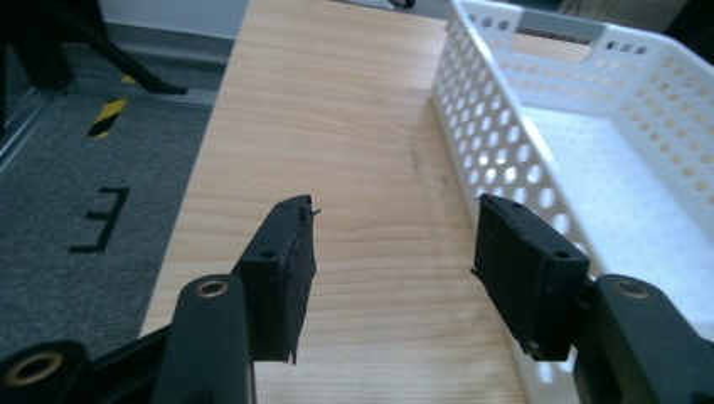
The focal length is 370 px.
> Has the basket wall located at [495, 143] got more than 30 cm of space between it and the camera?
no
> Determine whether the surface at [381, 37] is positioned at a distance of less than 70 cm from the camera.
yes
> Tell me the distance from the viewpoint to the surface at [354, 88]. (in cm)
32.6 cm
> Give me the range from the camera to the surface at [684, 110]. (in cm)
29.8 cm
